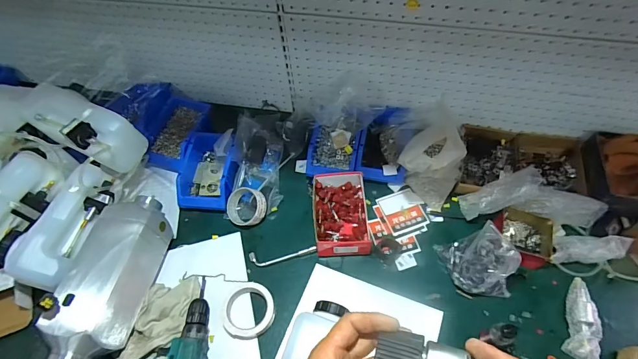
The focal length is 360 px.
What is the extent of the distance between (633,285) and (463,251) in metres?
0.338

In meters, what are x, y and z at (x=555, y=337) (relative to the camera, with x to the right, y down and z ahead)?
(0.436, 0.290, 0.666)

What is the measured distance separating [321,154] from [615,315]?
2.175ft

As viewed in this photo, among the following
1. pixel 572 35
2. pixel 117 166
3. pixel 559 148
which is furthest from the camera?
pixel 559 148

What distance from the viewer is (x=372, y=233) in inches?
31.32

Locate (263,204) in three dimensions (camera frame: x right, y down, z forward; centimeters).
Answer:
(-12.3, 5.5, 80.4)

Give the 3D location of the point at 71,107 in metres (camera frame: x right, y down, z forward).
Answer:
(-0.609, -0.178, 0.892)

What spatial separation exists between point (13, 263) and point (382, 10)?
82.4 centimetres

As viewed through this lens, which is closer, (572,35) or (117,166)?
(572,35)

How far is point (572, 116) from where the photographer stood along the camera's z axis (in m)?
0.804

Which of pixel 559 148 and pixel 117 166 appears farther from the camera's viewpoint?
pixel 559 148

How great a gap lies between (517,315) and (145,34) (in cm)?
101.2

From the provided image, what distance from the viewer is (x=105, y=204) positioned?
77.0 centimetres

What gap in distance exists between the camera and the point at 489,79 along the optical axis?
769 mm

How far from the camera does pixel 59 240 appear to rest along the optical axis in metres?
0.704

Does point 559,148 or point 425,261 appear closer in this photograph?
point 425,261

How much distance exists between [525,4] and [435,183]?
0.383 m

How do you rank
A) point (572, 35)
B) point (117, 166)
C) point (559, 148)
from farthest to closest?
point (559, 148)
point (117, 166)
point (572, 35)

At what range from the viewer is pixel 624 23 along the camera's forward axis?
0.603 m

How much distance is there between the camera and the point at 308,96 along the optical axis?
0.917m

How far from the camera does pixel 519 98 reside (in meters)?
0.788

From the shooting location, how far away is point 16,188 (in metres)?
0.699

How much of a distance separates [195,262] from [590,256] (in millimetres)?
832
